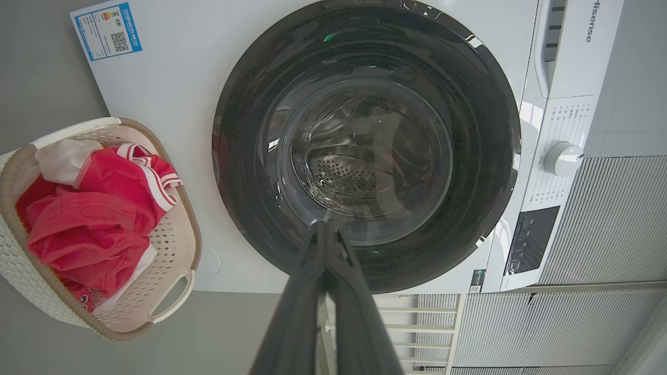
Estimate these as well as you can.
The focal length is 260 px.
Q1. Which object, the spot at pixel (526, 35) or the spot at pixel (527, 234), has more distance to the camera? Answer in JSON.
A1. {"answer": "spot at pixel (527, 234)"}

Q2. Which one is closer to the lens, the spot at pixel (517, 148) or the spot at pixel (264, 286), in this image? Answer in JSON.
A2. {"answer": "spot at pixel (517, 148)"}

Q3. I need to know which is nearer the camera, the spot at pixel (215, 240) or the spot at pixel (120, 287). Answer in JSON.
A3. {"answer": "spot at pixel (120, 287)"}

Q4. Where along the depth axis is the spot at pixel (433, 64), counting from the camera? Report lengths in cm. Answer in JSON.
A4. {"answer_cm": 33.1}

